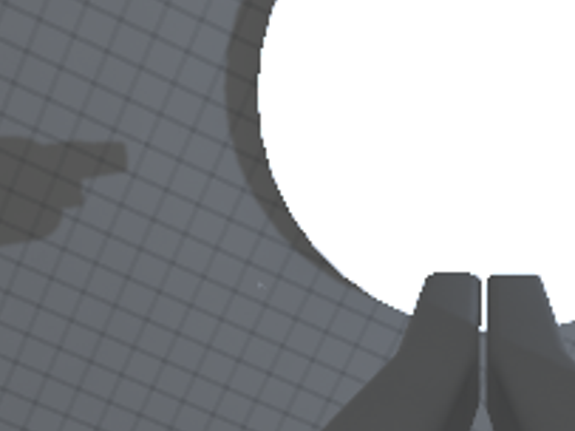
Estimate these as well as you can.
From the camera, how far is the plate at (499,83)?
Approx. 11.3 inches
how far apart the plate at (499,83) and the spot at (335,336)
Approx. 4.3 inches
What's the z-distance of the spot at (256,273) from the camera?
Approx. 12.9 inches
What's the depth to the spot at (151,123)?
Approx. 12.6 inches
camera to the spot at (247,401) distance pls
Approx. 13.5 inches
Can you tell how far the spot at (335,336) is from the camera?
Approx. 12.9 inches
